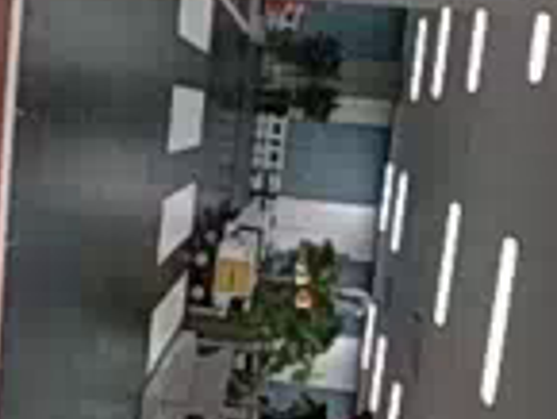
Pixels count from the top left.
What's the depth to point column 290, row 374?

10.024 meters

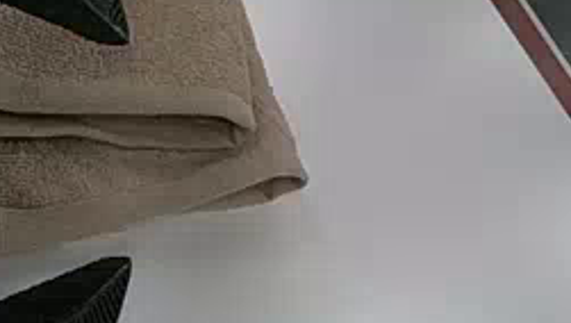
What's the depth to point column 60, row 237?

0.206 meters

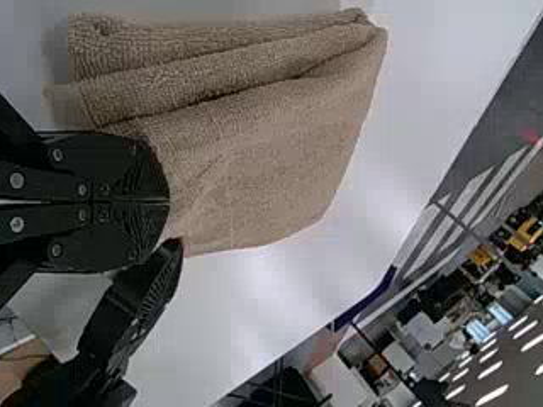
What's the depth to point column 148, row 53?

0.184 meters

